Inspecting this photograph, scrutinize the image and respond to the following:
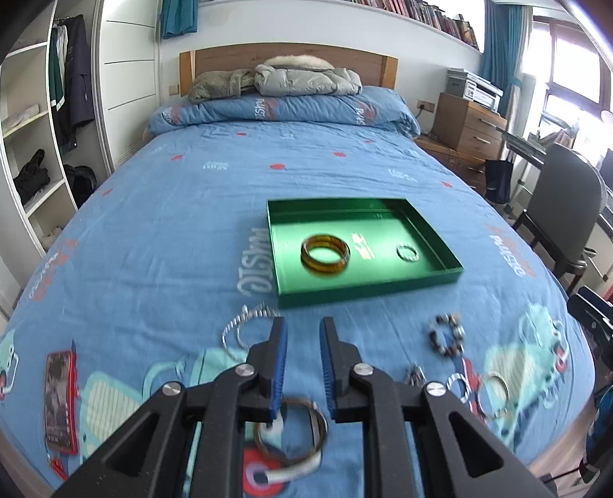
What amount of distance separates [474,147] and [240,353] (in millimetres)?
2016

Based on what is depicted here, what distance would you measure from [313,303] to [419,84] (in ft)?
6.56

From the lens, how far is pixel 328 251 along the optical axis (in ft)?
1.25

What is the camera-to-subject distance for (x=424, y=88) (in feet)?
4.79

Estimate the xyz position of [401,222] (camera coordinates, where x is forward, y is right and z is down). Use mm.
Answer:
(470, 196, -57)

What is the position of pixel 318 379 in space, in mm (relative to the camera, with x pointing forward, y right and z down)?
(236, 13, 142)

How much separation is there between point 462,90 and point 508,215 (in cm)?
109.0

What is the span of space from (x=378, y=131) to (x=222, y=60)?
1.17 m

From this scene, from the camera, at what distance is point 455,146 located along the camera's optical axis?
1.44 m

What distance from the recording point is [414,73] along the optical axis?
4.504ft

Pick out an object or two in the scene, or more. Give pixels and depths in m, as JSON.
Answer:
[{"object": "tray", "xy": [369, 288], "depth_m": 0.302}]

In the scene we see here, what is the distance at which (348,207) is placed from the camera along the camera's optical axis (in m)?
0.47

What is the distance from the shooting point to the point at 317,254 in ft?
1.23

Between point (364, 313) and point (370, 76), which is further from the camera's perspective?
point (370, 76)

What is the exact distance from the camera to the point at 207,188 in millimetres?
525

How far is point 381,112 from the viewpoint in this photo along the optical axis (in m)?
1.16

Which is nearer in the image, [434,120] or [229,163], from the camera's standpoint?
[229,163]
